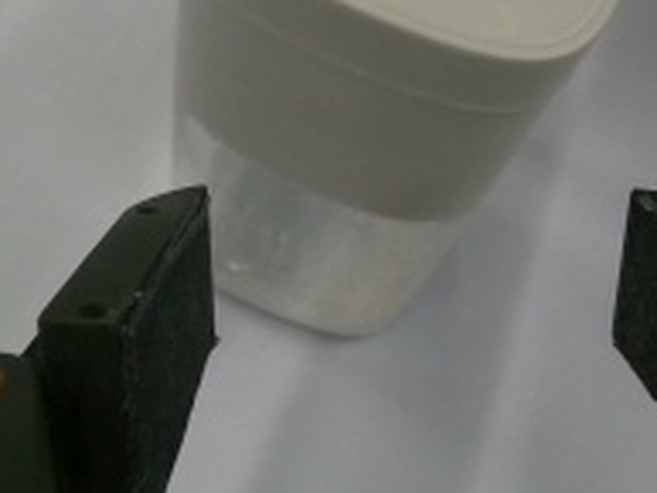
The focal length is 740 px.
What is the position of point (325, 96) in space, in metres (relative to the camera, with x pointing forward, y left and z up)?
(0.123, 0.000, 0.025)

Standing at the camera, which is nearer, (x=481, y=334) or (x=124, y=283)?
(x=124, y=283)

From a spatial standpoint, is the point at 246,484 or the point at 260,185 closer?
the point at 260,185

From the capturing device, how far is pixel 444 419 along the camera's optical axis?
20.0cm

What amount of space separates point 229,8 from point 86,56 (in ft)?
0.434

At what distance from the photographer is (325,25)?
4.42 inches

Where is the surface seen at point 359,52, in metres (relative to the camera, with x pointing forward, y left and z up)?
(0.114, -0.005, 0.030)

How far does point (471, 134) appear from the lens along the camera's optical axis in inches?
4.91

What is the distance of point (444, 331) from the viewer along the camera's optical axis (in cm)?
21.3

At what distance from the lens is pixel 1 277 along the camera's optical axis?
0.195 metres

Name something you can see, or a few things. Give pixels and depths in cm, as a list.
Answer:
- container (389,28): 10.9 cm

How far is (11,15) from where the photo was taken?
0.237 metres

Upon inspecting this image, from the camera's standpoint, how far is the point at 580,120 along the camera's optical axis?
263 millimetres

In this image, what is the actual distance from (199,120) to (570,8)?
0.072 metres

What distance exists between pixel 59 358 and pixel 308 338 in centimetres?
13.3

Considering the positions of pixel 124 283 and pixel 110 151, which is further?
pixel 110 151

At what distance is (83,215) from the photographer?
20.8cm
